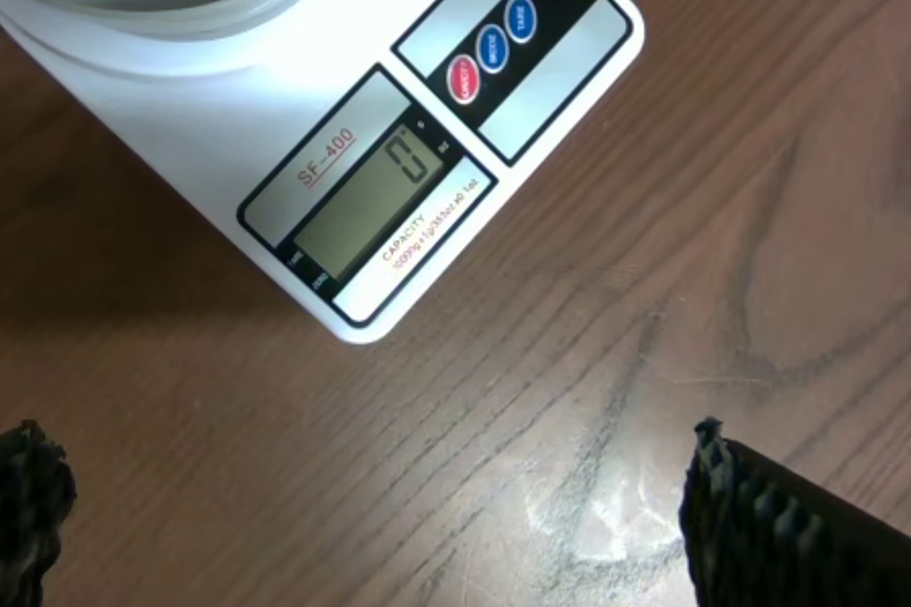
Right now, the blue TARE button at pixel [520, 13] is 6.8 inches from the gripper tips.
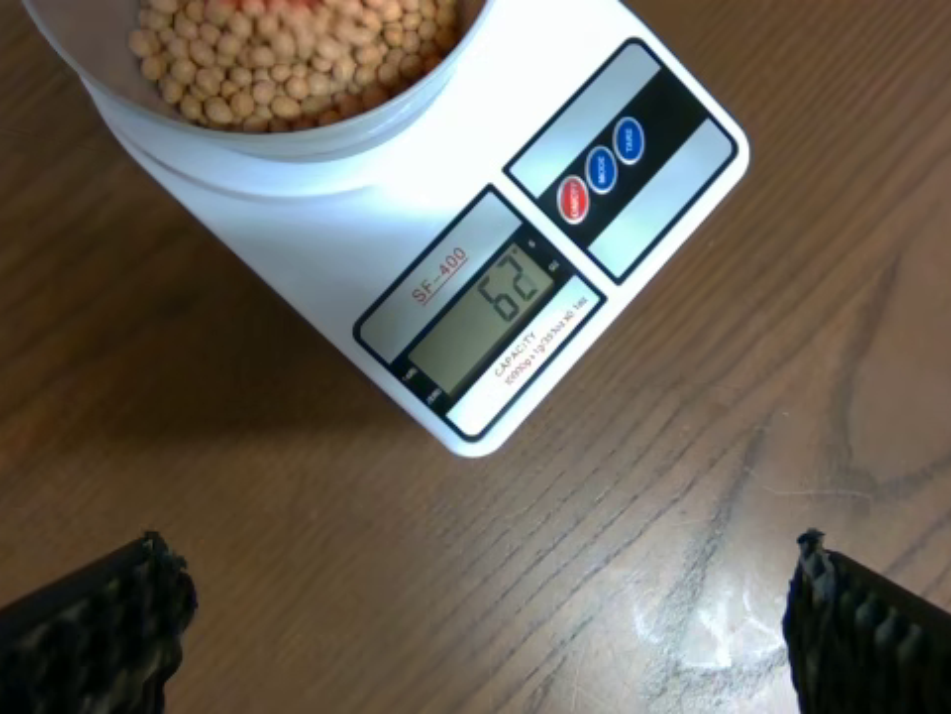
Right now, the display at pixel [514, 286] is 5.2 inches from the gripper tips.
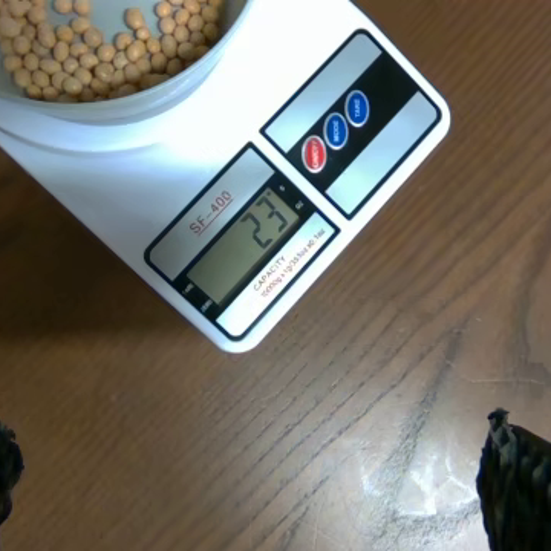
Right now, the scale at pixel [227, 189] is 5.4 inches from the gripper tips.
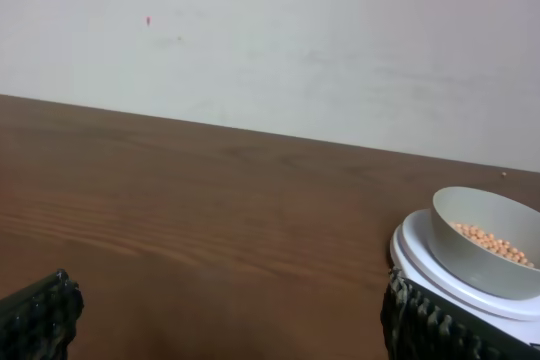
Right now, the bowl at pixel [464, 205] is 13.5 inches from the gripper tips.
